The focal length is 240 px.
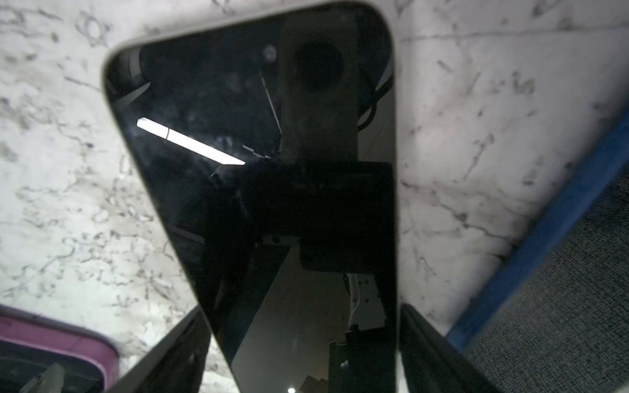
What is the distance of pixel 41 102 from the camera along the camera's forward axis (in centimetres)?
6.4

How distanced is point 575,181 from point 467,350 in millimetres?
65

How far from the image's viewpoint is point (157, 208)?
78 mm

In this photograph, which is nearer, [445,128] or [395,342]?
[445,128]

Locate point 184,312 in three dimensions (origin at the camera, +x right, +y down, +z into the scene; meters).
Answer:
(-0.055, 0.045, 0.099)

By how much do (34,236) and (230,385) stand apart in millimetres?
103

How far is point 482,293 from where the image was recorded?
91mm

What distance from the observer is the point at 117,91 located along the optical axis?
0.062 meters

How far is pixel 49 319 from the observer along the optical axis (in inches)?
4.01

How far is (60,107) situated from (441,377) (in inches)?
5.17

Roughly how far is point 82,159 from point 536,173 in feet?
0.458

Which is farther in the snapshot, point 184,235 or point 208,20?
point 184,235

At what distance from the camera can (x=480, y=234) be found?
82 mm

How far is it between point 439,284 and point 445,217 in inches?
1.08

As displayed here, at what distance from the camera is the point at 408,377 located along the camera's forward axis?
0.091 metres

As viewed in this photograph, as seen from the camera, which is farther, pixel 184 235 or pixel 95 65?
pixel 184 235

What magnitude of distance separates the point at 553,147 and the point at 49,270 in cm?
17.9

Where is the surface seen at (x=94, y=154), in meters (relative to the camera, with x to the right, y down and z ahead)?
(-0.069, -0.012, 0.070)

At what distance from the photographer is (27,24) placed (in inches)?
2.20

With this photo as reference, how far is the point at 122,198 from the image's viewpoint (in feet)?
0.252

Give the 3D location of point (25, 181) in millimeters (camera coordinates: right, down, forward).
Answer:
(-97, -5, 74)
